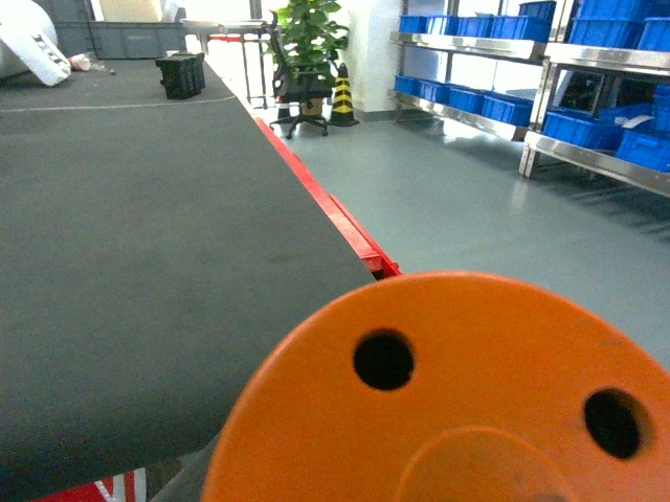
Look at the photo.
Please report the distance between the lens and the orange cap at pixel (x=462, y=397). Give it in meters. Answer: around 0.068 meters
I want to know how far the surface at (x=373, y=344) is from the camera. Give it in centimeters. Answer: around 7.8 centimeters
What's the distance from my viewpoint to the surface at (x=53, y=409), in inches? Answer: around 13.9 inches
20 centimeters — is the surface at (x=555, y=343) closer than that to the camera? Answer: yes
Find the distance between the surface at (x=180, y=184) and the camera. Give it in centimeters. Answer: around 79.7 centimeters
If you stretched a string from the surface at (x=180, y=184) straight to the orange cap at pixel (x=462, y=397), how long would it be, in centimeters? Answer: around 81.5 centimeters
